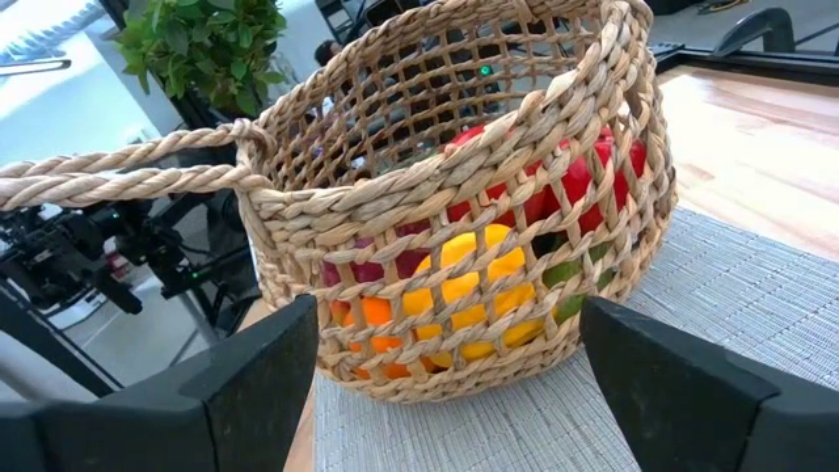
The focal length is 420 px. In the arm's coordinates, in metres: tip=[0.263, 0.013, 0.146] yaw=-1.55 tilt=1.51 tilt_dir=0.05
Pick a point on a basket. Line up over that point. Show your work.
Basket: at (534, 67)
Going straight down, the gripper lands: below the picture
Gap right in the picture ≈ 0.102 m
Gap up in the picture ≈ 0.306 m
Picture right, in the arm's axes = (cos(yaw), sin(yaw)) = (cos(-1.55), sin(-1.55)) = (0.021, -1.000)
Picture up, in the arm's axes = (-sin(yaw), cos(yaw)) = (1.000, 0.021)
Move = gap right * picture right + gap up * picture up = 0.102 * (0.021, -1.000) + 0.306 * (1.000, 0.021) = (0.308, -0.096) m
Goal = tip + move = (0.263, 0.013) + (0.308, -0.096) = (0.571, -0.083) m
Length of the move = sqrt(0.308^2 + (-0.096)^2) = 0.323 m
Already lined up (within 0.02 m)? 0.323 >= 0.02, so no
